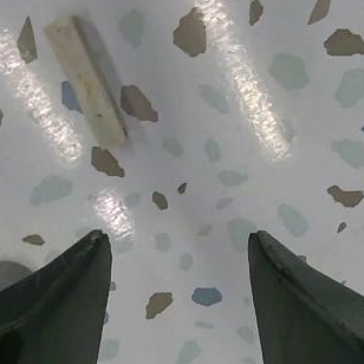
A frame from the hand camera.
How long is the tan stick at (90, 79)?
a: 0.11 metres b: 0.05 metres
b
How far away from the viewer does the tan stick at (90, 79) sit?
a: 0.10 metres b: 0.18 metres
b
